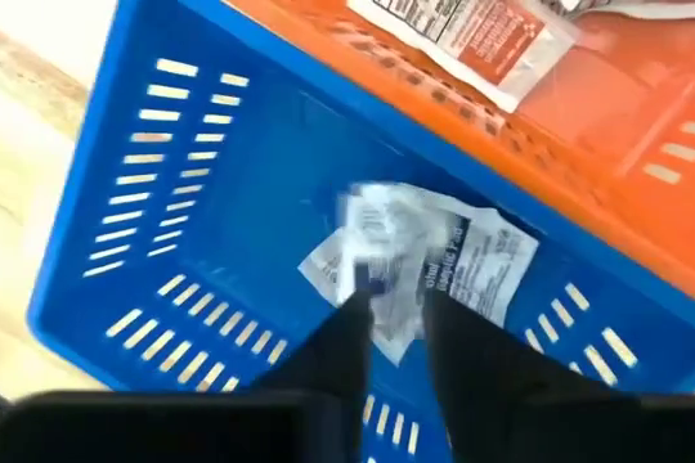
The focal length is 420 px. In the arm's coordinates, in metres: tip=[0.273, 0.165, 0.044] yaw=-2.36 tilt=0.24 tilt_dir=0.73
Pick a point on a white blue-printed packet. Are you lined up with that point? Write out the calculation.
White blue-printed packet: pixel (379, 245)
Spot straight below the gripper: (411, 250)
Error right in the picture ≈ -0.011 m
Error up in the picture ≈ 0.001 m
Picture right, in the arm's axes = (cos(yaw), sin(yaw)) = (cos(-2.36), sin(-2.36)) = (-0.710, -0.704)
Picture up, in the arm's axes = (-sin(yaw), cos(yaw)) = (0.704, -0.710)
Move = error right × picture right + error up × picture up = -0.011 × (-0.710, -0.704) + 0.001 × (0.704, -0.710) = (0.009, 0.007) m
Target = tip + move = (0.273, 0.165) + (0.009, 0.007) = (0.282, 0.172) m
Distance to move = √(0.009² + 0.007²) = 0.011 m
Lined up (within 0.02 m)? 0.011 < 0.02, so yes
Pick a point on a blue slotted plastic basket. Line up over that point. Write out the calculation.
Blue slotted plastic basket: pixel (173, 205)
Spot straight below the gripper: (411, 250)
Error right in the picture ≈ -0.083 m
Error up in the picture ≈ 0.013 m
Picture right, in the arm's axes = (cos(yaw), sin(yaw)) = (cos(-2.36), sin(-2.36)) = (-0.710, -0.704)
Picture up, in the arm's axes = (-sin(yaw), cos(yaw)) = (0.704, -0.710)
Move = error right × picture right + error up × picture up = -0.083 × (-0.710, -0.704) + 0.013 × (0.704, -0.710) = (0.068, 0.049) m
Target = tip + move = (0.273, 0.165) + (0.068, 0.049) = (0.341, 0.214) m
Distance to move = √(0.068² + 0.049²) = 0.084 m
Already lined up (within 0.02 m)? 0.084 ≥ 0.02, so no
